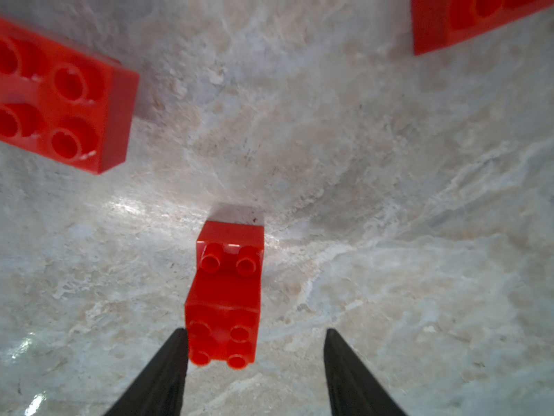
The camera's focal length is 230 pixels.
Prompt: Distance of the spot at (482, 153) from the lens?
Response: Its depth is about 11.6 centimetres.

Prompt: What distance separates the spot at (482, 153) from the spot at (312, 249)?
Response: About 9.0 centimetres, straight-line.

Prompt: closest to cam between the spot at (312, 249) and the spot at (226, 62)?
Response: The spot at (226, 62), I think.

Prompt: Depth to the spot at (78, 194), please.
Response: I'd say 11.2 centimetres.

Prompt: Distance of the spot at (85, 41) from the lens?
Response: Looks like 8.9 centimetres.

